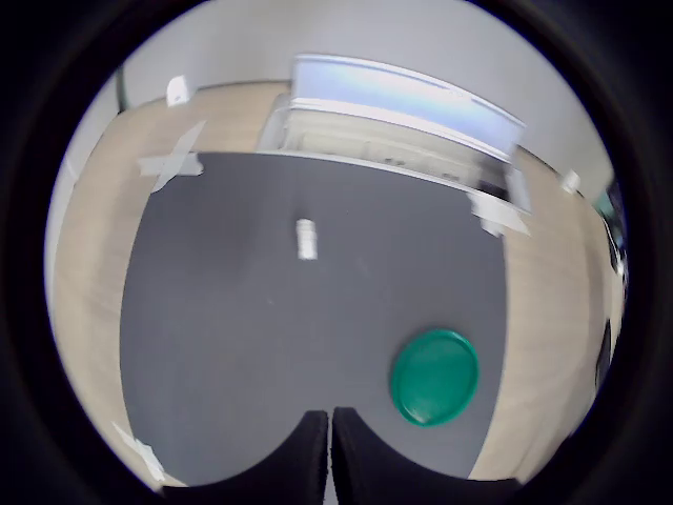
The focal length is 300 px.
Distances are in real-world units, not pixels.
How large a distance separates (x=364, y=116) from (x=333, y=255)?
7.54 inches

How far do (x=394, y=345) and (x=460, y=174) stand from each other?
23.0 cm

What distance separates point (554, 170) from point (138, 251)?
65.5 centimetres

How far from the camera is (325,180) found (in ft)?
0.89

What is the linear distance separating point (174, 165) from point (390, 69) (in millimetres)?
268

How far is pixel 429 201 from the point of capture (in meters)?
0.28

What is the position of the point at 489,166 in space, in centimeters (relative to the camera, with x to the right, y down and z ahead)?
(21.3, -13.4, 34.6)

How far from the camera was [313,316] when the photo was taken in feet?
0.76

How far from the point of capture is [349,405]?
0.690 ft

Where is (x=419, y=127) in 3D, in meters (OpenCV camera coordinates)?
(0.101, -0.169, 0.329)

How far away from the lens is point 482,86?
0.824 feet

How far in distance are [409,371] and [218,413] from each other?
0.545 ft

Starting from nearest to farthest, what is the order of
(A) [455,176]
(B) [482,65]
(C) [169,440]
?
1. (C) [169,440]
2. (B) [482,65]
3. (A) [455,176]

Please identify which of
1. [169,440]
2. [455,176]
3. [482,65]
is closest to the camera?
[169,440]

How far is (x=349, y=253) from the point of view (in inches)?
9.90

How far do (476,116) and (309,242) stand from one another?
269mm

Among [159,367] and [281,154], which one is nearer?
[159,367]

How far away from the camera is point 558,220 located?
315 mm

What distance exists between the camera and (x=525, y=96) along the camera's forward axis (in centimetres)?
22.5

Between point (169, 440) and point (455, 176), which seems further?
point (455, 176)

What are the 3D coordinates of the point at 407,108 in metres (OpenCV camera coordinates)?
(0.083, -0.186, 0.308)

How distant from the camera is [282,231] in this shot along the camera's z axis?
0.822 feet

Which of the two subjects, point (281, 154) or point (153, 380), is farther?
point (281, 154)
